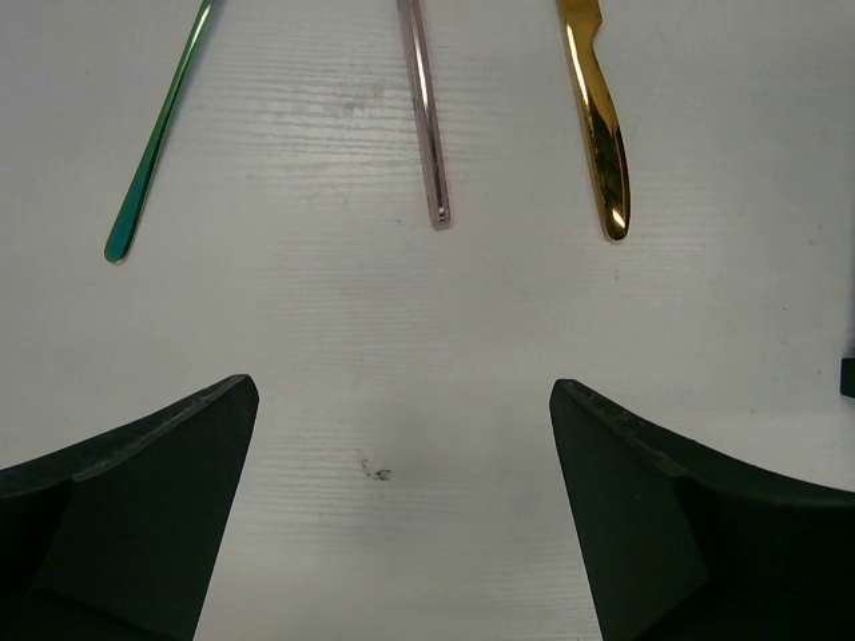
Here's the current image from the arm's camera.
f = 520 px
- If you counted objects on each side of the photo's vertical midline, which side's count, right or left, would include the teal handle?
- Left
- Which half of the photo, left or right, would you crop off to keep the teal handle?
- Right
